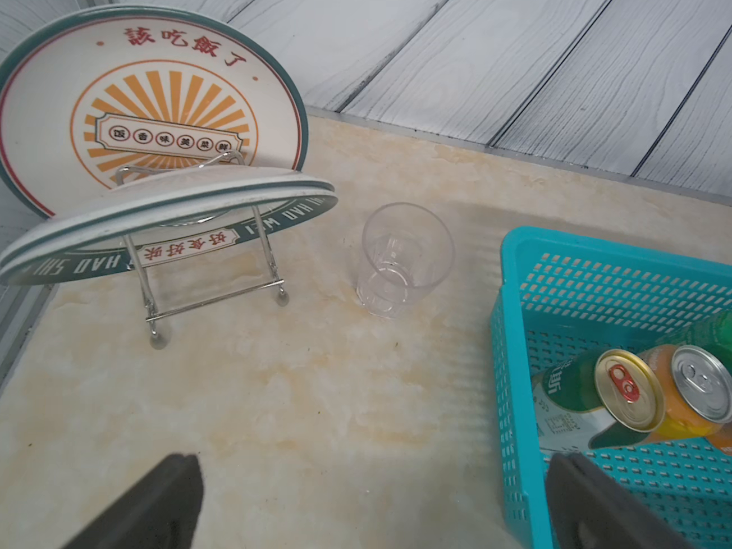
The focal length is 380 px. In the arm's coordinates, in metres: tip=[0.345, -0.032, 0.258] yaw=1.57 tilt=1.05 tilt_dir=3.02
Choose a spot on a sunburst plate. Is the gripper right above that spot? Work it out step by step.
Sunburst plate: pixel (137, 108)
Going straight down, the gripper lands at: (300, 489)
Offset right in the image ~ -0.134 m
Offset up in the image ~ 0.201 m
Image right, in the arm's axes = (cos(yaw), sin(yaw)) = (cos(1.57), sin(1.57)) = (0.001, 1.000)
Image up, in the arm's axes = (-sin(yaw), cos(yaw)) = (-1.000, 0.001)
Move = offset right * image right + offset up * image up = -0.134 * (0.001, 1.000) + 0.201 * (-1.000, 0.001) = (-0.201, -0.134) m
Goal = tip + move = (0.345, -0.032) + (-0.201, -0.134) = (0.144, -0.166) m
Length of the move = sqrt((-0.201)**2 + (-0.134)**2) = 0.242 m
Lined up (within 0.02 m)? 0.242 >= 0.02, so no
